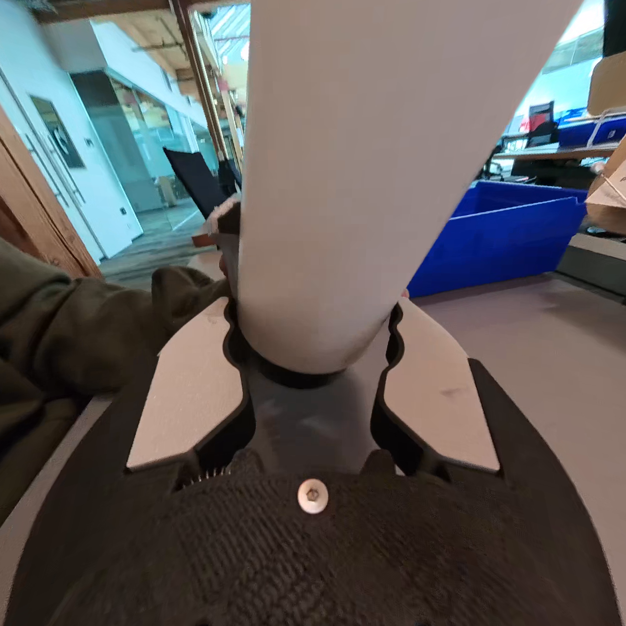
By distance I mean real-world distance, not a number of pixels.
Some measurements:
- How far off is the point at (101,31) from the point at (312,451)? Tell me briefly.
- Estimated: 625.7 centimeters.
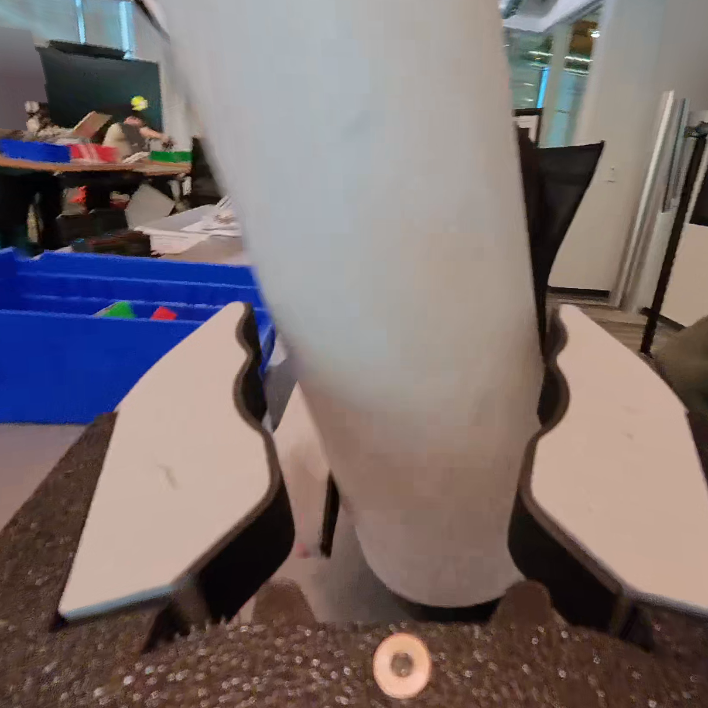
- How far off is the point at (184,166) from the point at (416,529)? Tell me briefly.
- Estimated: 489.9 centimeters.
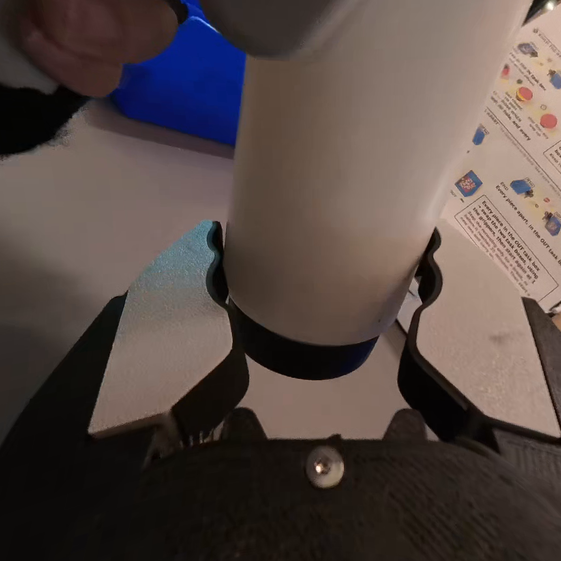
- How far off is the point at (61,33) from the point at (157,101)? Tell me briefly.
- Estimated: 22.5 centimeters.
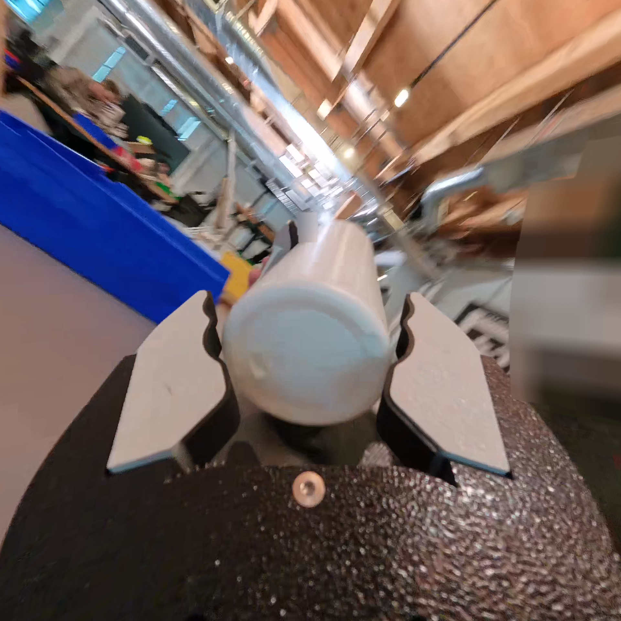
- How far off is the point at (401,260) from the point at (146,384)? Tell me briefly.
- Estimated: 474.9 centimeters.
